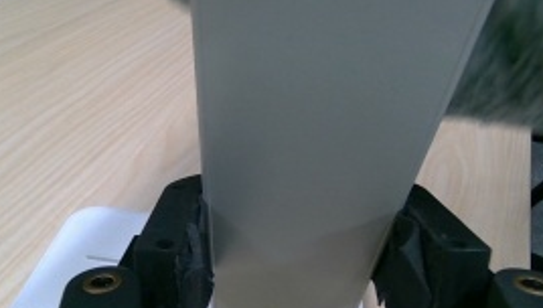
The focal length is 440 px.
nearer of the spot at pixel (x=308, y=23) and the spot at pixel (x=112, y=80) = the spot at pixel (x=308, y=23)
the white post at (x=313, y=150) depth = 78 mm
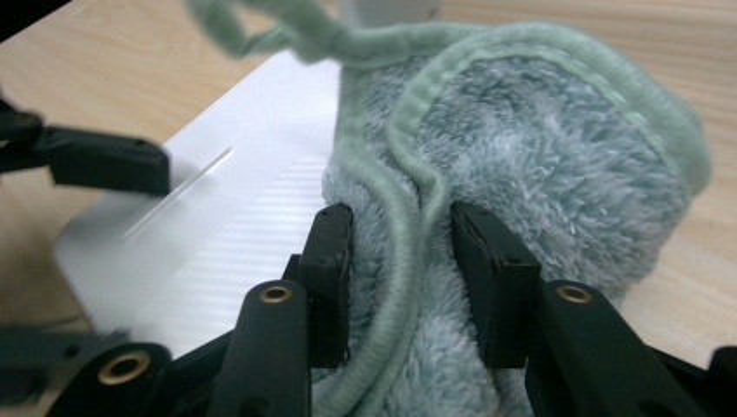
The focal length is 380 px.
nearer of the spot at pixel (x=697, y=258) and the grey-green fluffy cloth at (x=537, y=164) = the grey-green fluffy cloth at (x=537, y=164)
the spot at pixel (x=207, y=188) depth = 165 mm
